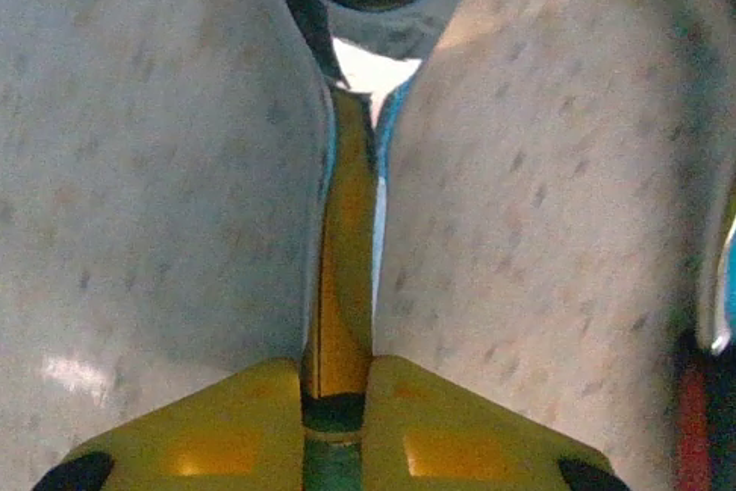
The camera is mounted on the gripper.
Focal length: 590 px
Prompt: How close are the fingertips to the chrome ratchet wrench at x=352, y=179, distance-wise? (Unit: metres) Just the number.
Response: 0.037

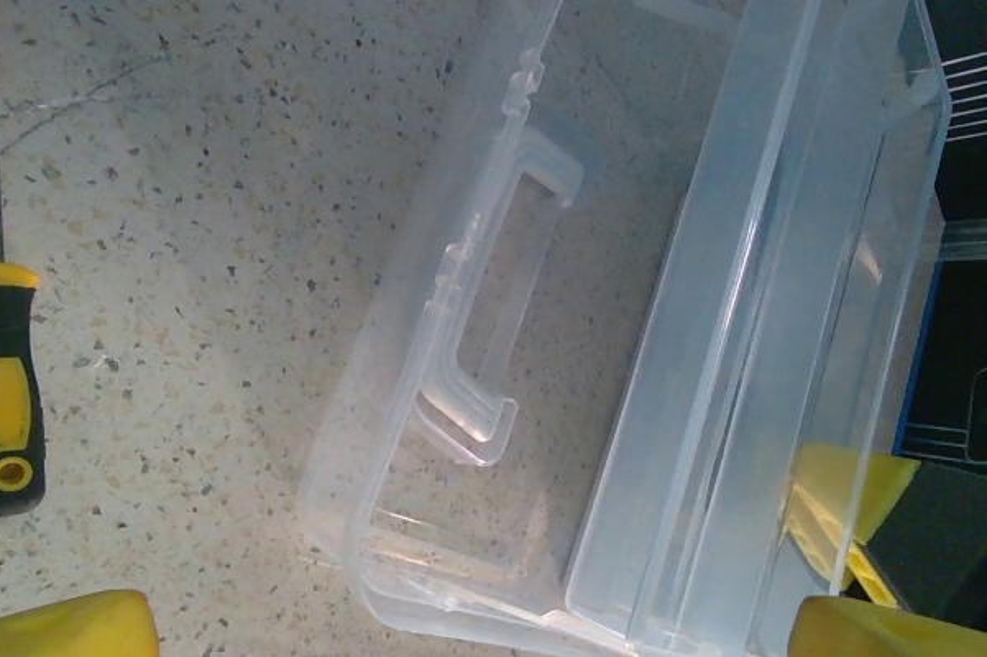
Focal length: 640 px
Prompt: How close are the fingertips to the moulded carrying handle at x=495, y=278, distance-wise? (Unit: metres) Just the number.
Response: 0.191

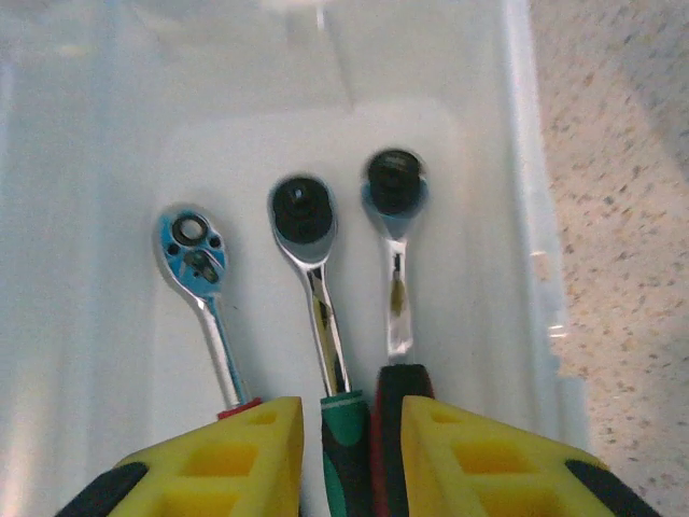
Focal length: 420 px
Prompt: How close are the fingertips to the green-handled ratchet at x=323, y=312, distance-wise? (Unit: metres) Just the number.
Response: 0.077

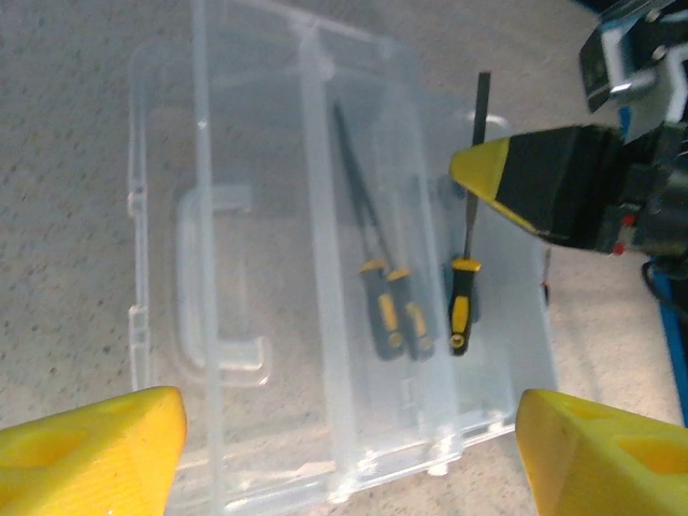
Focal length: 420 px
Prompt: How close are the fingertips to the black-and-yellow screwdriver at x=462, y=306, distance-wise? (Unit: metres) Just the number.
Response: 0.180

